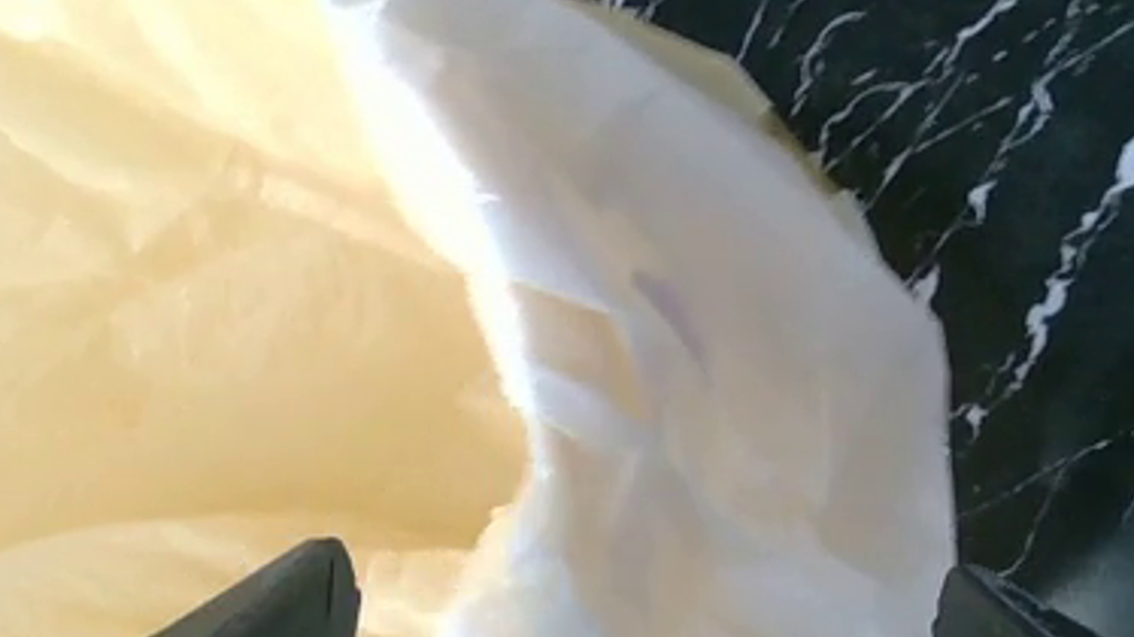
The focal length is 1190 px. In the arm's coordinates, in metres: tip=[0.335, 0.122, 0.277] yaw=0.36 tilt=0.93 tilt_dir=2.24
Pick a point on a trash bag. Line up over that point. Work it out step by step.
Trash bag: at (165, 229)
Spot straight below the gripper: (790, 534)
Offset right in the picture ≈ -0.186 m
Offset up in the picture ≈ 0.075 m
Picture right, in the arm's axes = (cos(yaw), sin(yaw)) = (cos(0.36), sin(0.36)) = (0.936, 0.352)
Picture up, in the arm's axes = (-sin(yaw), cos(yaw)) = (-0.352, 0.936)
Move = offset right × picture right + offset up × picture up = -0.186 × (0.936, 0.352) + 0.075 × (-0.352, 0.936) = (-0.200, 0.005) m
Target = tip + move = (0.335, 0.122) + (-0.200, 0.005) = (0.135, 0.127) m
Distance to move = √((-0.200)² + 0.005²) = 0.200 m
Lined up before the move (within 0.02 m)? 0.200 ≥ 0.02, so no
